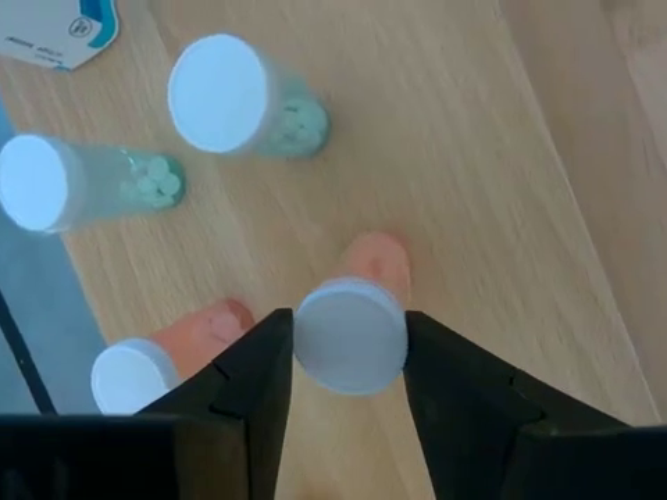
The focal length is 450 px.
### Does moving the orange bottle at x=350, y=327 a short way to the right in the image take it farther from the blue label at x=29, y=25?
yes

### Should the gripper head right in the camera's view if it wants to get sideways closer to the blue label at x=29, y=25?
no

